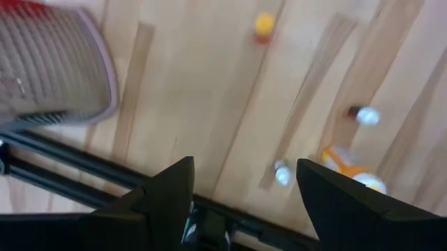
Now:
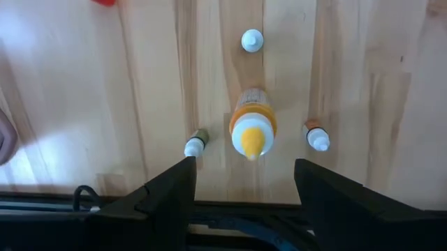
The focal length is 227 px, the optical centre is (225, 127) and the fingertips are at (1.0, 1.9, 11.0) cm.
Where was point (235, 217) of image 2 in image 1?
[284, 238]
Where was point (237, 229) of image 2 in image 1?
[283, 250]
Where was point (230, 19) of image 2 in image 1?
[347, 90]
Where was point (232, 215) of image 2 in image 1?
[282, 236]
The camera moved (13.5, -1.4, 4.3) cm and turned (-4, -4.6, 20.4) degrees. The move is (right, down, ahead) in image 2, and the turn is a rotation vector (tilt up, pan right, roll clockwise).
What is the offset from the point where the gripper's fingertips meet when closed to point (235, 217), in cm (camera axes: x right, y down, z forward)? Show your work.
In image 1: (284, 238)
Lens distortion: small
Corrected for the turn = (284, 238) rotated by (4, 4.6, -20.4) degrees = (334, 192)
Parallax in x = 334 − 235 = 99 px
Pixels from centre = 334 − 225 = 109 px
Depth = (focal length × move right − pixels from centre × move ahead) ÷ parallax = (227 × 13.5 − 109 × 4.3) ÷ 99 = (3064.5 − 468.7) ÷ 99 = 2595.8 ÷ 99 = 26.2 cm
Right of the camera = (x − centre x) × depth ÷ focal length = (235 − 225) × 26.2 ÷ 227 = 1.2 cm
Down from the camera = (y − centre y) × depth ÷ focal length = (217 − 127) × 26.2 ÷ 227 = 10.4 cm
Offset = (right, down, depth) − fingertips = (1.2, 10.4, 26.2) − (1.0, 1.9, 11.0) = (0.2, 8.5, 15.2) cm
Between the fingers? no
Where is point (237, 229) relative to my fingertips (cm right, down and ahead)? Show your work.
In image 1: (283, 250)
Lens distortion: small
Corrected for the turn = (283, 250) rotated by (4, 4.6, -20.4) degrees = (337, 203)
Parallax in x = 337 − 237 = 100 px
Pixels from centre = 337 − 225 = 112 px
Depth = (focal length × move right − pixels from centre × move ahead) ÷ parallax = (227 × 13.5 − 112 × 4.3) ÷ 100 = (3064.5 − 481.6) ÷ 100 = 2582.9 ÷ 100 = 25.8 cm
Right of the camera = (x − centre x) × depth ÷ focal length = (237 − 225) × 25.8 ÷ 227 = 1.4 cm
Down from the camera = (y − centre y) × depth ÷ focal length = (229 − 127) × 25.8 ÷ 227 = 11.6 cm
Offset = (right, down, depth) − fingertips = (1.4, 11.6, 25.8) − (1.0, 1.9, 11.0) = (0.4, 9.7, 14.8) cm
Between the fingers? no
